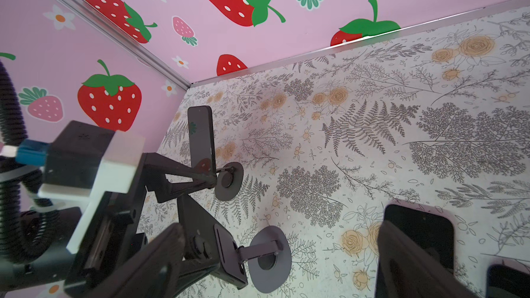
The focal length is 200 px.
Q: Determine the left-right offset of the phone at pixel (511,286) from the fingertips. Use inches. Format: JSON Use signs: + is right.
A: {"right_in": 8.5}
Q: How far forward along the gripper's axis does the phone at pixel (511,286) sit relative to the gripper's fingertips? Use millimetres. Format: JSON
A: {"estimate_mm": 42}
